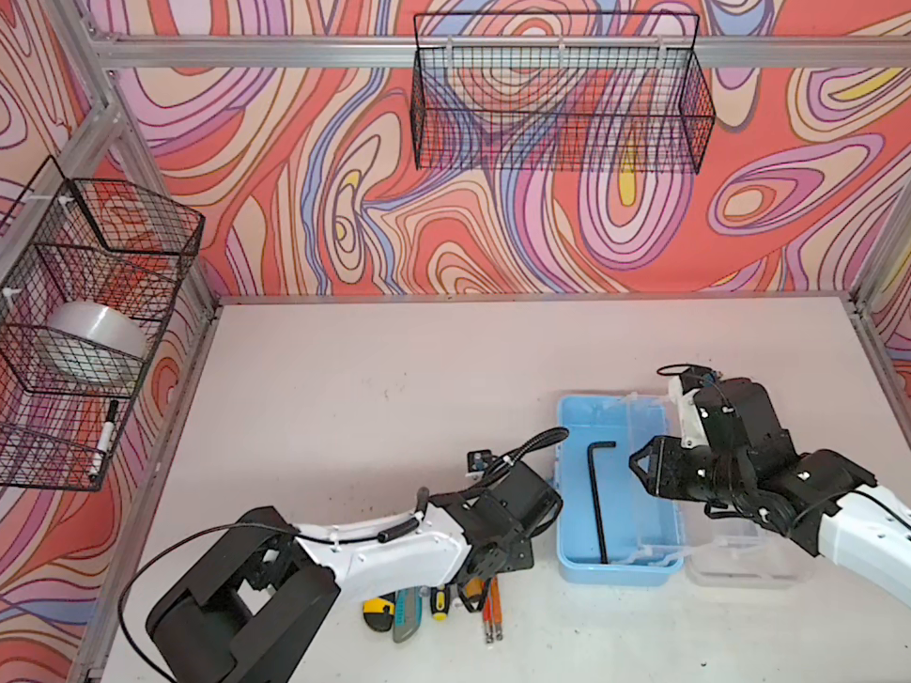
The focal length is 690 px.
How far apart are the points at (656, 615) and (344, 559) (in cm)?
51.1
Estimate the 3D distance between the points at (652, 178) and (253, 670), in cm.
92.4
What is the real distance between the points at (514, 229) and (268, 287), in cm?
46.6
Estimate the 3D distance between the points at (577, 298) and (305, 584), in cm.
89.8
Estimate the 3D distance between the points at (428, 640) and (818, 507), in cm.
51.4
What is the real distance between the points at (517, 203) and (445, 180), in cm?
12.5
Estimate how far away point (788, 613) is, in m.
0.88
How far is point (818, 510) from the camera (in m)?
0.56
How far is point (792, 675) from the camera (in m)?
0.83
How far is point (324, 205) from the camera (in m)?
1.14
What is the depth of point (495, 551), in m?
0.67
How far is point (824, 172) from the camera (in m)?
1.11
